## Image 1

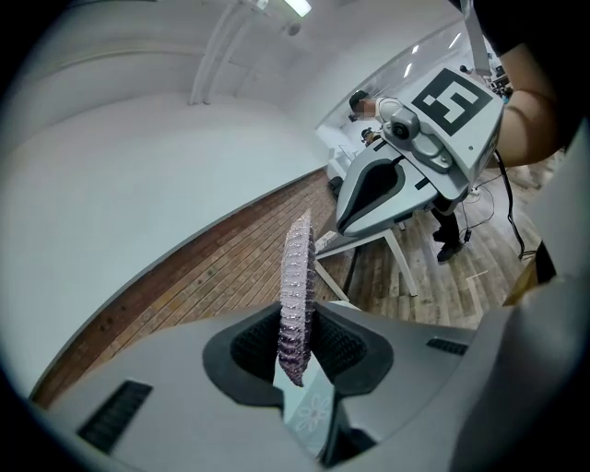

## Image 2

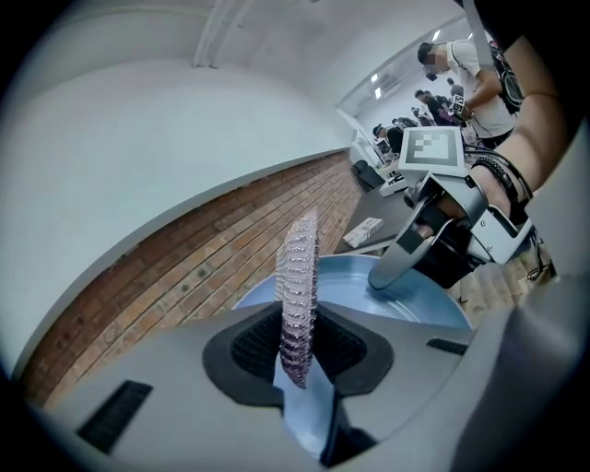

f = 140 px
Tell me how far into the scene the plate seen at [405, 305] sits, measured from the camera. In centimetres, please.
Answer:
11.9 cm.
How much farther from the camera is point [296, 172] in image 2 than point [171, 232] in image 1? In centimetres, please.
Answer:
44.3 cm.
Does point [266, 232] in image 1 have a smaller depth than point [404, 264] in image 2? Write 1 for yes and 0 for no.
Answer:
0
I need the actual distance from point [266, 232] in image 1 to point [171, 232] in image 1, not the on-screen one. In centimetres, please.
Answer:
69.6 cm.
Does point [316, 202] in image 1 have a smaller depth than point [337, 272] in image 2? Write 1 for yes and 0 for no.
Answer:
0
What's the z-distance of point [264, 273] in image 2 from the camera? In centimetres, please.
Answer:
62.7 cm.
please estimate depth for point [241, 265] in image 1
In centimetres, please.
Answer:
92.4 cm.
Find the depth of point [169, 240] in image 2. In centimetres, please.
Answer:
42.9 cm.
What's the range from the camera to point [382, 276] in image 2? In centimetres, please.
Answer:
12.7 cm.
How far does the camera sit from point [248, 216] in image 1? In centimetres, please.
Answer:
111.0 cm.
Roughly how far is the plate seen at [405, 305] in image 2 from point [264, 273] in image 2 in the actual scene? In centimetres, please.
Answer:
58.2 cm.
